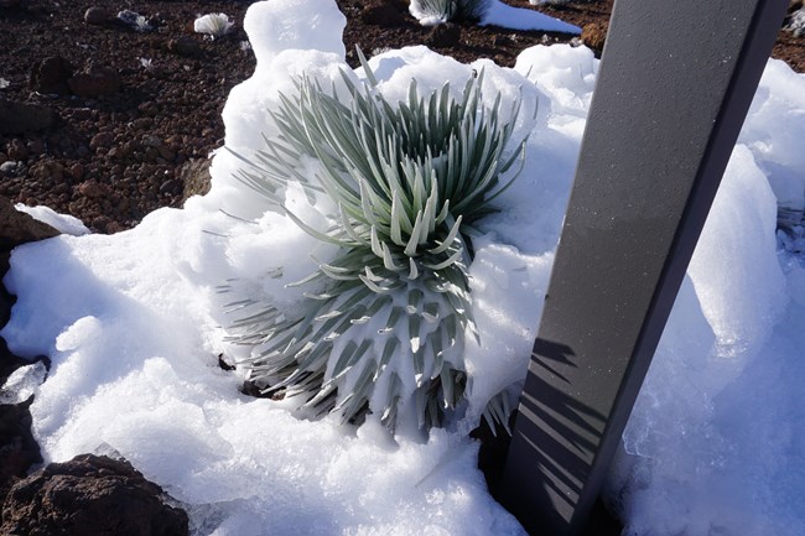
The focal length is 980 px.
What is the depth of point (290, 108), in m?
1.207
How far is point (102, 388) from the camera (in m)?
1.202
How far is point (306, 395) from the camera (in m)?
1.208
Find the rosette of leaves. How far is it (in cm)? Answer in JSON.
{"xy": [380, 248], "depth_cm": 111.4}
